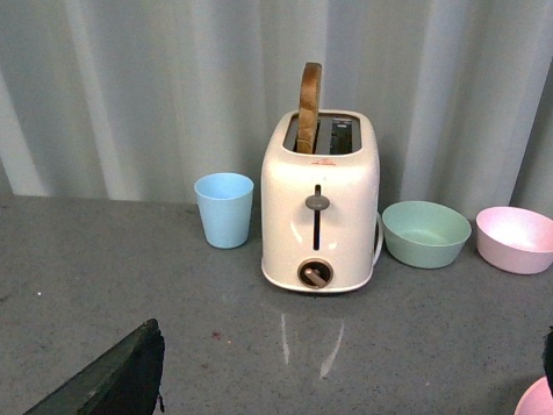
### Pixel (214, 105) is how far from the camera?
approximately 663 millimeters

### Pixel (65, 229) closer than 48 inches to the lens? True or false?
true

